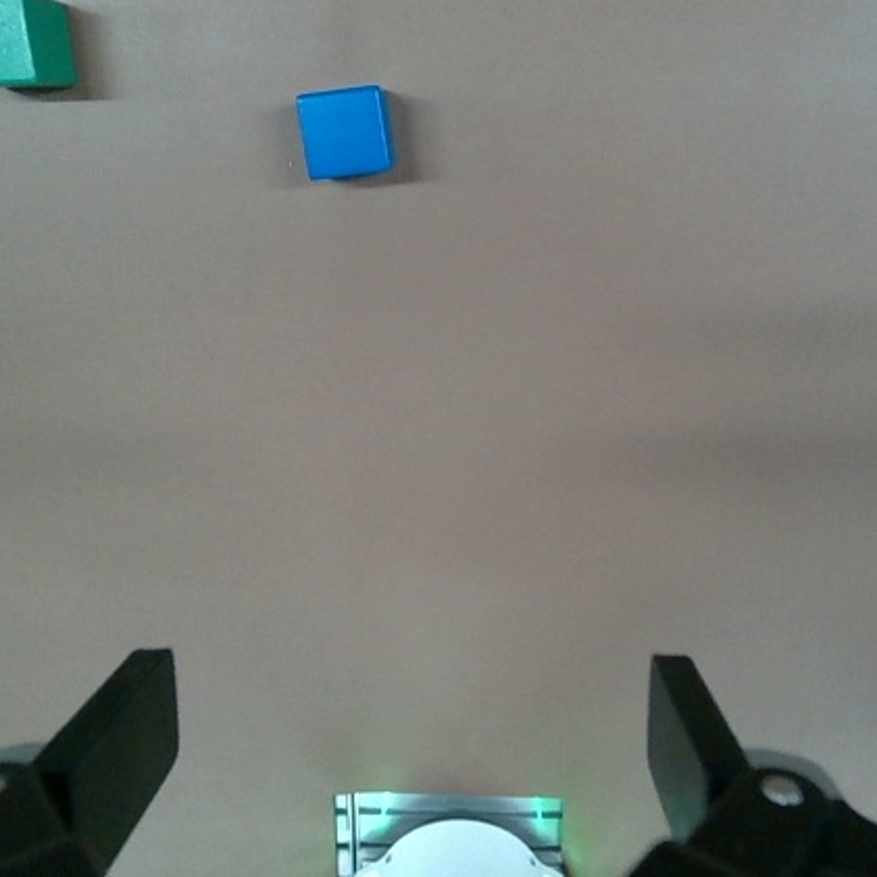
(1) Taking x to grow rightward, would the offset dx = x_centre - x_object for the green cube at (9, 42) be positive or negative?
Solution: positive
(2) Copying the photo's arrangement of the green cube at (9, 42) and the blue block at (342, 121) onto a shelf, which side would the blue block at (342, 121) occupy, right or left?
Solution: right
